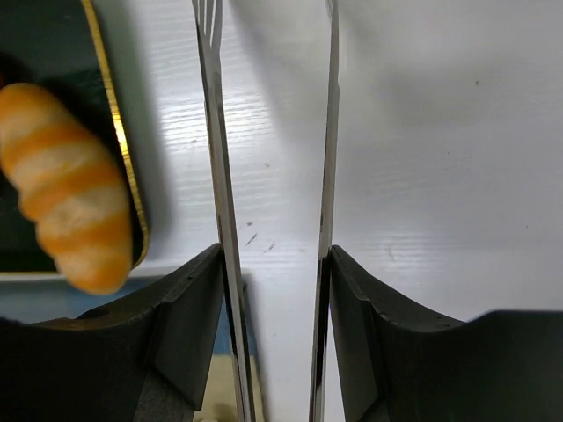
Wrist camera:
The dark tray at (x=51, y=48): left or right of the hand?
Answer: left
Is the striped oblong roll sitting left or right of the fingertips?
Answer: left
Along the line the hand is pointing, how far ahead of the fingertips does the dark tray lie, in cm? Number only.
Answer: 11.7
How far does the TCP still need to travel forward to reach the level of the striped oblong roll, in cm? Number only.
Answer: 4.9
